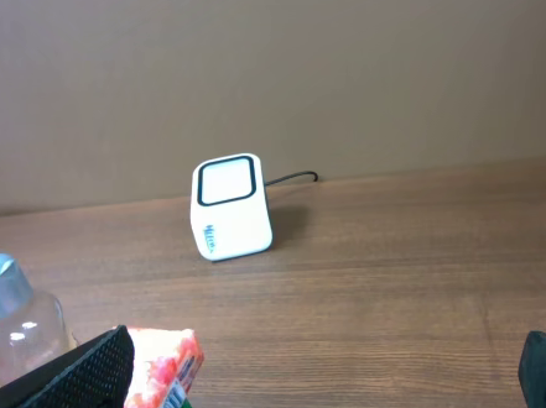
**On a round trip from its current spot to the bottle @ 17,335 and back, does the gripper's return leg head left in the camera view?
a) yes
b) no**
b)

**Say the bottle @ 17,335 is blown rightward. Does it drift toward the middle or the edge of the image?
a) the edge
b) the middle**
b)

